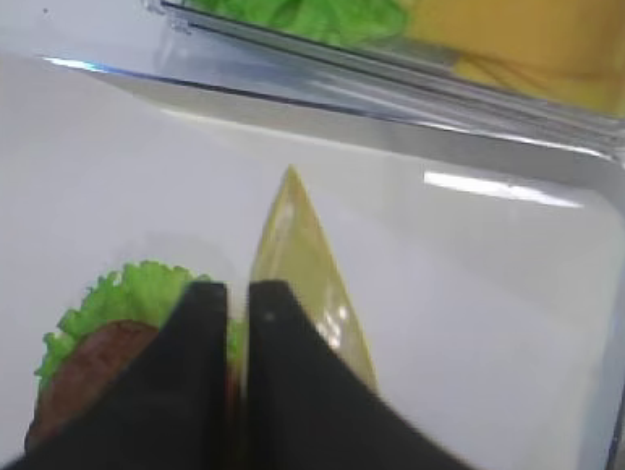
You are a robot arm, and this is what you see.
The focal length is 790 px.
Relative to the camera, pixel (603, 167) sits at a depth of 28.9 cm.
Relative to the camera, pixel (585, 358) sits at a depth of 29.9 cm.
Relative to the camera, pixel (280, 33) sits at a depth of 31.6 cm.
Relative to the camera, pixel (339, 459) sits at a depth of 7.1 cm.
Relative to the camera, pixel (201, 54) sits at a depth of 37.7 cm.
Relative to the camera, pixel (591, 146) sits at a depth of 28.5 cm.
